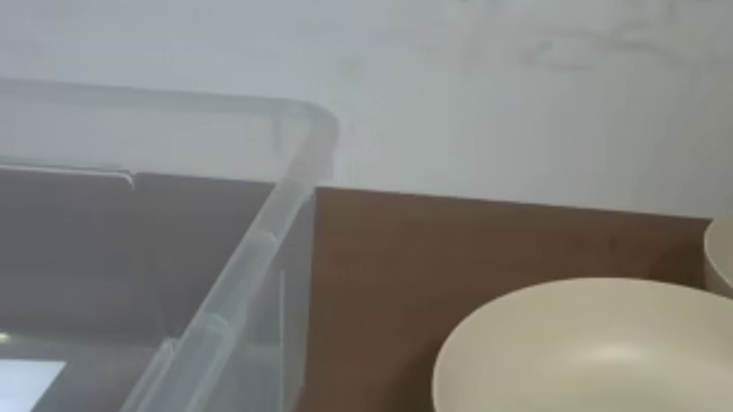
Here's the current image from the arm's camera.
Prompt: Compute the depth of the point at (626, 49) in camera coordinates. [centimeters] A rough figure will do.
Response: 55 cm

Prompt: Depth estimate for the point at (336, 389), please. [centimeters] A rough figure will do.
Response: 39 cm

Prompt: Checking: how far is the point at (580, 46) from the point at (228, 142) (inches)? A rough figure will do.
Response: 12 in

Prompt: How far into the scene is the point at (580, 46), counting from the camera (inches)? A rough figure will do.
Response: 22 in

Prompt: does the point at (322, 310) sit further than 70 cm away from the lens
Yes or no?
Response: no

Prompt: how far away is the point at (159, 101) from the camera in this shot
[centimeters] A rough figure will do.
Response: 38 cm

